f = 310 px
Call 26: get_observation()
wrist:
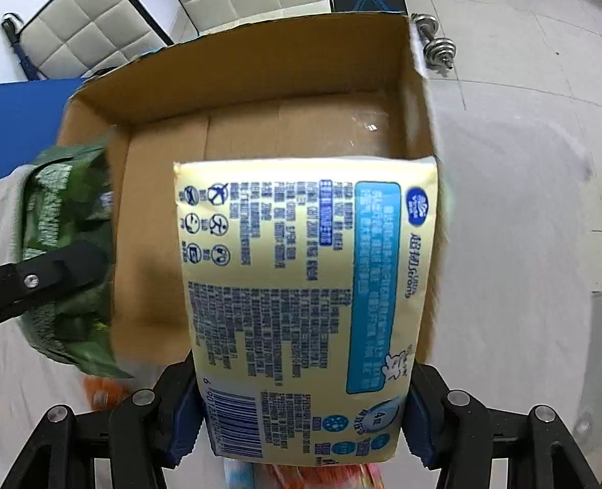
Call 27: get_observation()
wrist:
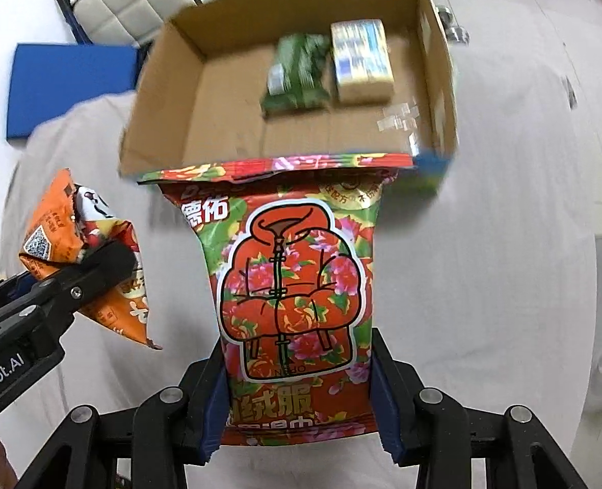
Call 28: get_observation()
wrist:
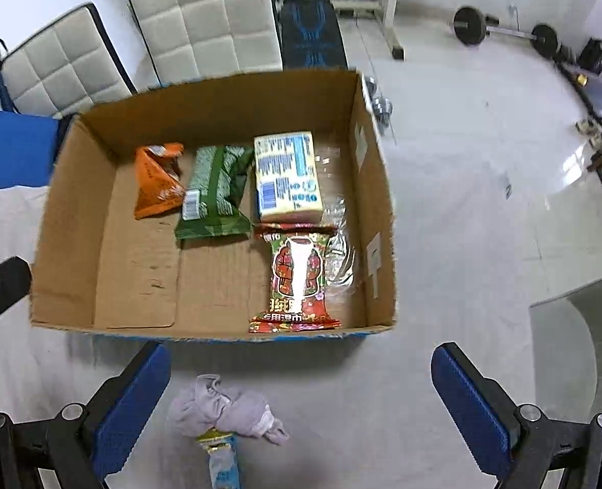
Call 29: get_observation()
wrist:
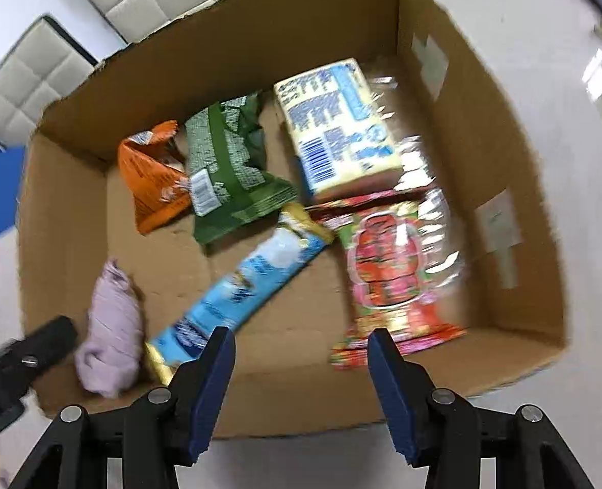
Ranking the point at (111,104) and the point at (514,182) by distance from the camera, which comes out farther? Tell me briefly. I'd go with the point at (111,104).
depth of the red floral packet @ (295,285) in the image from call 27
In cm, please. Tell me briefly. Somewhere near 9.3 cm.
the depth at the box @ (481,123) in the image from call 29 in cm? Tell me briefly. It's 14.0 cm away.
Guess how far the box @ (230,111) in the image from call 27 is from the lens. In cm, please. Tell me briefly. That's 37.7 cm.
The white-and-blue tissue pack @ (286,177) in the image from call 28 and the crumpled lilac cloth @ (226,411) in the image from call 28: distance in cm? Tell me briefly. The distance is about 22.2 cm.
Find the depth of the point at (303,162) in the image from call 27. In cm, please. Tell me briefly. 9.0 cm, roughly.
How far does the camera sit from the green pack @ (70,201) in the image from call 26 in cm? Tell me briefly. Approximately 12.1 cm.
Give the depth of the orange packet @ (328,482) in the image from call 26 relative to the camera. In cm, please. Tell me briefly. Around 19.9 cm.
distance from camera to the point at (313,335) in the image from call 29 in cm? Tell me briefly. The camera is 21.2 cm from the point at (313,335) in the image from call 29.
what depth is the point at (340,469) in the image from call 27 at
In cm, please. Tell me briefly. Approximately 27.7 cm.
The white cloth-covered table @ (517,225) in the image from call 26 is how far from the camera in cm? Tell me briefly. About 19.3 cm.
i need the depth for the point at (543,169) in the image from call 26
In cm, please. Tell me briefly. It's about 19.2 cm away.
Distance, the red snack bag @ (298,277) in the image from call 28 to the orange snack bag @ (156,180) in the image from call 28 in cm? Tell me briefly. It's about 18.4 cm.
